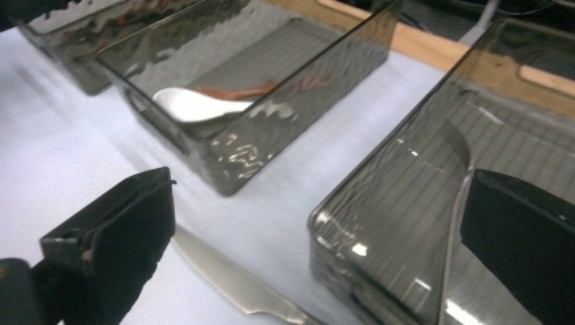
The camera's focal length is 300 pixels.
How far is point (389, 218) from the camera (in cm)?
22.5
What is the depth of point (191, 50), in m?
0.317
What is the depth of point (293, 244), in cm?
22.0
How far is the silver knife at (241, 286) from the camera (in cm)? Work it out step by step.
True size ≈ 2.4 cm
Opposite edges: (231, 302), (251, 272)
Size in pixels = √((251 − 231)² + (302 − 272)²) = 36 px
Depth = focal length × true size / size in pixels = 300 × 2.4 / 36 = 20.0 cm
